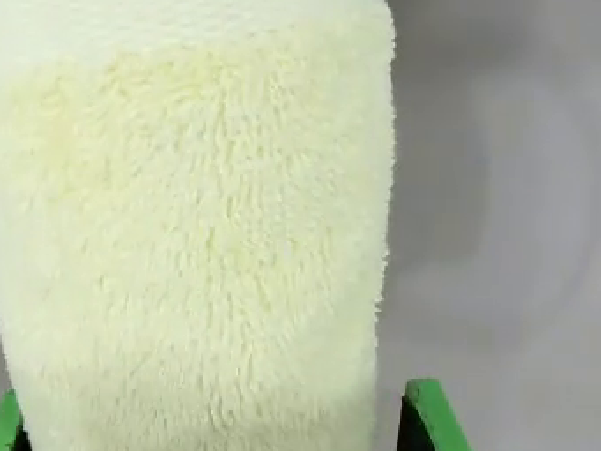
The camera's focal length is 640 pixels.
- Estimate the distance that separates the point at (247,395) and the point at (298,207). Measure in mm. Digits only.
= 29
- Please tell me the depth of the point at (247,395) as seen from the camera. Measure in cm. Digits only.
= 9.4
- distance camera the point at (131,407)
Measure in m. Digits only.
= 0.092
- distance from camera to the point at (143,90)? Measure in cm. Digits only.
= 8.0
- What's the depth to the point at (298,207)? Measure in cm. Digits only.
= 9.2
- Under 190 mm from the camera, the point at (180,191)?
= Yes
